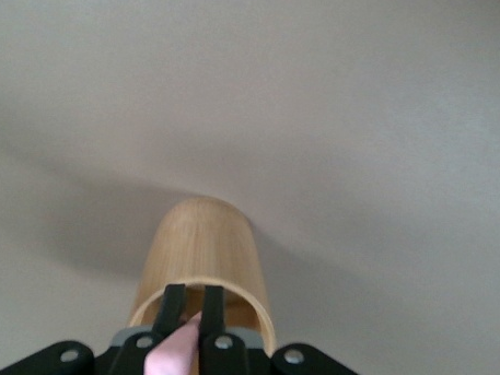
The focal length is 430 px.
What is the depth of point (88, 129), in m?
0.32
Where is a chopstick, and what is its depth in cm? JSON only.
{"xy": [169, 361], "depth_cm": 10.8}
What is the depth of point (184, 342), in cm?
11.6
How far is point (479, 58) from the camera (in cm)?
31.4
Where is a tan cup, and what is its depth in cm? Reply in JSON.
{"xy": [200, 260], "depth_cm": 23.8}
